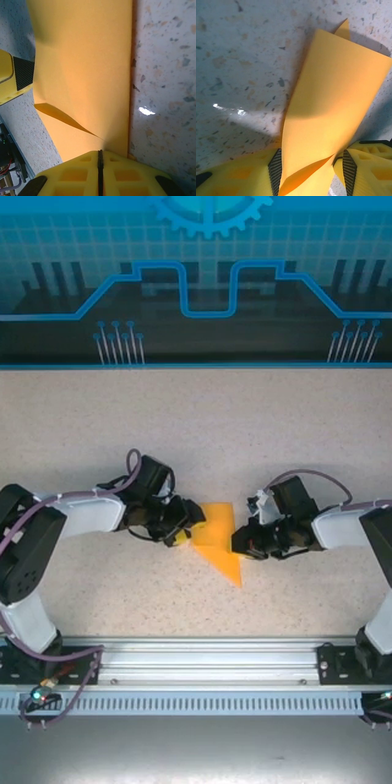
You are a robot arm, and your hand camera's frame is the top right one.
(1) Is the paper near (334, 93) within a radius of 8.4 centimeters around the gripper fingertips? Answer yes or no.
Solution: Yes.
